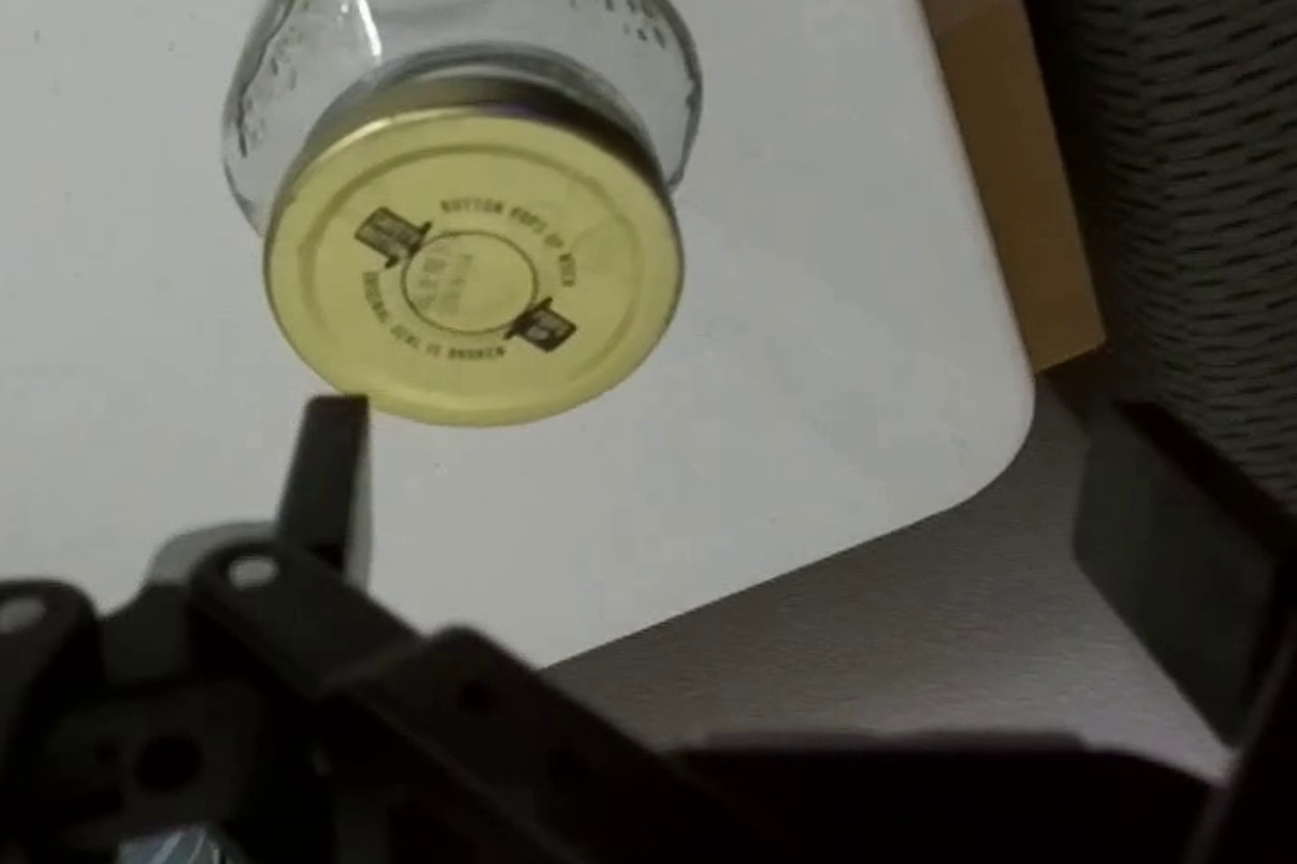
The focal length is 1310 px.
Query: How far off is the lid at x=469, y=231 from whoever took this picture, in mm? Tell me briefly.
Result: The lid at x=469, y=231 is at a depth of 200 mm.
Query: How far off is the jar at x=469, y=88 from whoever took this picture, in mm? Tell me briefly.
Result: The jar at x=469, y=88 is at a depth of 192 mm.
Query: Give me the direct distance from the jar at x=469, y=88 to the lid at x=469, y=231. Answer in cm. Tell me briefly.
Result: As the crow flies, the jar at x=469, y=88 to the lid at x=469, y=231 is 2.2 cm.
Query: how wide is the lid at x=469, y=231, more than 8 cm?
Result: no
